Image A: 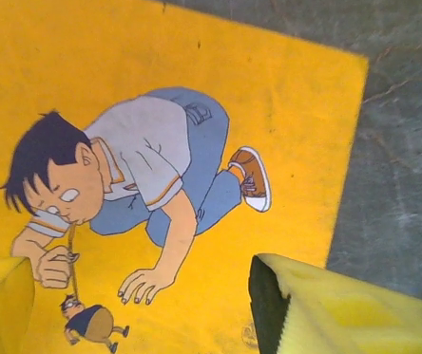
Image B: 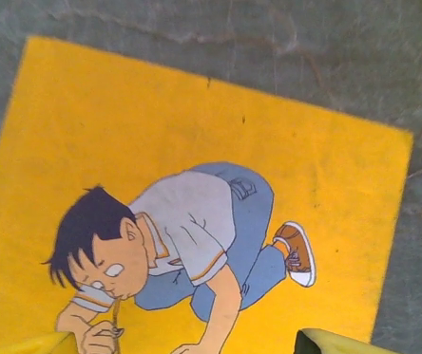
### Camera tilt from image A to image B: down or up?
up

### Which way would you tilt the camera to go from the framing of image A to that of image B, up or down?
up

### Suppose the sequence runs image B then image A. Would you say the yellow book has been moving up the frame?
yes

